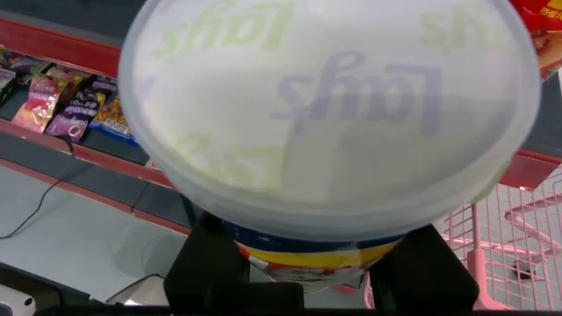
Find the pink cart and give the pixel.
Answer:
(517, 237)

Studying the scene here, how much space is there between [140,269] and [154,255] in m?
0.067

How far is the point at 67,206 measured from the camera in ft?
3.917

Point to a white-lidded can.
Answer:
(329, 114)

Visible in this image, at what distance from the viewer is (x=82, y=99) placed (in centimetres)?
81.8

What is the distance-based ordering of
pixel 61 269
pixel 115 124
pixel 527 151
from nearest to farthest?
pixel 527 151, pixel 115 124, pixel 61 269

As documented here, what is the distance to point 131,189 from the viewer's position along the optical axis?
3.713 ft

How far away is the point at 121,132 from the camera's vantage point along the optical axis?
739 mm

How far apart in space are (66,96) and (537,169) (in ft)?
3.367

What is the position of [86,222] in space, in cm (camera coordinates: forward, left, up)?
(117.0, 78.4, -25.2)

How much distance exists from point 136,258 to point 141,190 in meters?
0.260

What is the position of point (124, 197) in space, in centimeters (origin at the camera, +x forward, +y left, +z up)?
(112.4, 60.5, -14.3)

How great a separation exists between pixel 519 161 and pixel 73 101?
995 millimetres

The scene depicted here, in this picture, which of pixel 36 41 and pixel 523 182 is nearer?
pixel 523 182

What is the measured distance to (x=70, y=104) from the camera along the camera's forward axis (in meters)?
0.815

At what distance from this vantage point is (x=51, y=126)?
78.1 centimetres

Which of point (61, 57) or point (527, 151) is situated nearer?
point (527, 151)

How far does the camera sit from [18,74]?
0.859 m

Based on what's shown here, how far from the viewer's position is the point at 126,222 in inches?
45.72
